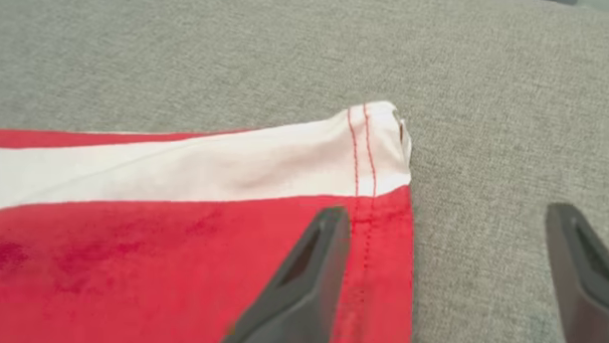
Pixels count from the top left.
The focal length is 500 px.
> Is pixel (x=340, y=30) or pixel (x=418, y=144) the nearer one? Return JSON.
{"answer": "pixel (x=418, y=144)"}
> Is pixel (x=411, y=286) or pixel (x=483, y=63) the nearer one? Return JSON.
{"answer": "pixel (x=411, y=286)"}
> Is pixel (x=80, y=38) or pixel (x=28, y=326) the nearer one? Return JSON.
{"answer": "pixel (x=28, y=326)"}
> i need the depth for pixel (x=474, y=305)
Use centimetres. No need to be exact. Return JSON.
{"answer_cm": 14}
> Tell me how far it is between pixel (x=411, y=286) and pixel (x=474, y=305). Use centimetres. No need to be exact. Return JSON.
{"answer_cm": 2}
